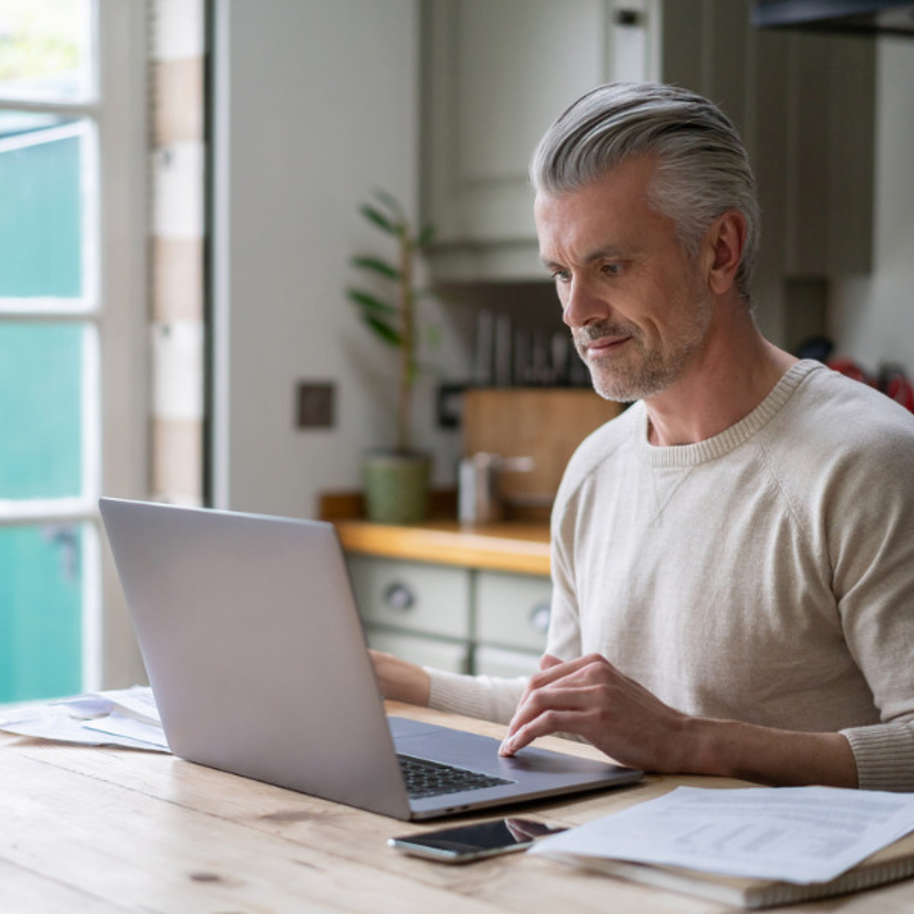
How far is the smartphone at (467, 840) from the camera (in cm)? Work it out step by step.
Edges: (403, 855), (563, 827)
Actual span across the view ≈ 11.4 cm
Span in pixels = √((563 - 403)² + (855 - 827)²) = 162 px
Focal length ≈ 1590 px
Distance from the camera = focal length × actual span / span in pixels = 1590 × 11.4 / 162 = 111.9 cm
